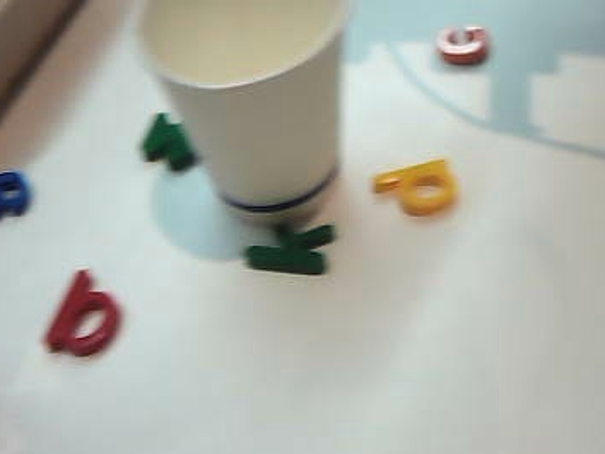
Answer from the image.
- What depth would a depth sensor at the camera report for the surface at (511, 115)?
- 32.9 cm
- I'm wondering how far the surface at (216, 128) is from the surface at (315, 231).
- 6.2 cm
- How far off is the surface at (315, 231) from whoever took this picture?
- 30.0 cm
- Between the surface at (346, 449) and the surface at (457, 453), what's the distance?
- 3.5 cm
- Measure how far the surface at (511, 115) and the surface at (364, 302) are from each other.
- 11.2 cm
- What depth does the camera see the surface at (216, 128) at?
- 26.0 cm
- How far is the surface at (588, 314) from where the picture was taken?
- 26.6 cm
